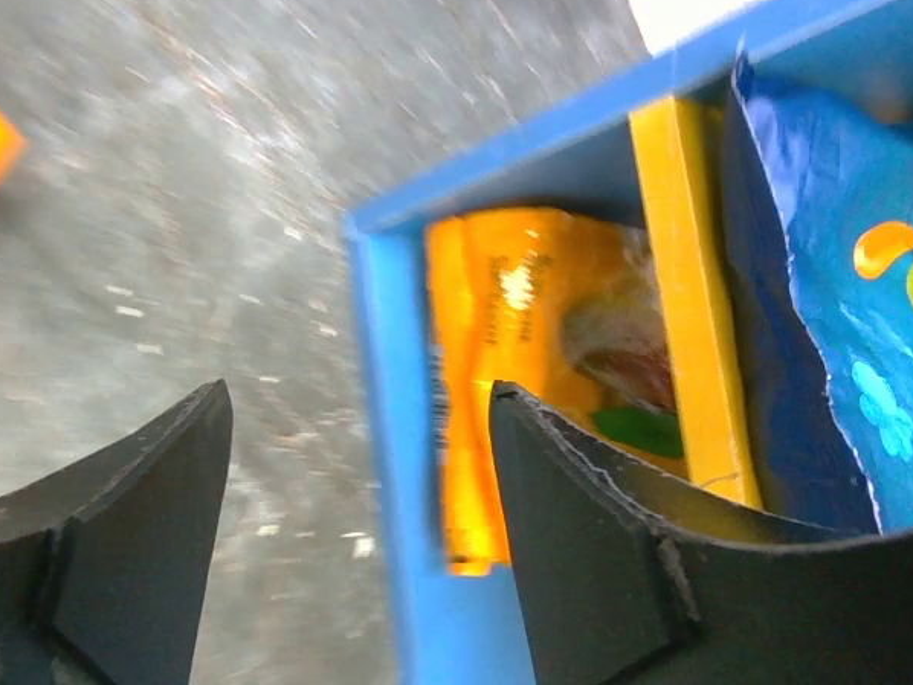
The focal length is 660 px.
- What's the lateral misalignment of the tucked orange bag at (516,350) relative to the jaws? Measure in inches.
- 2.1 inches right.
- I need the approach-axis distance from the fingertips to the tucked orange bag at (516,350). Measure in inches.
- ~2.2 inches.
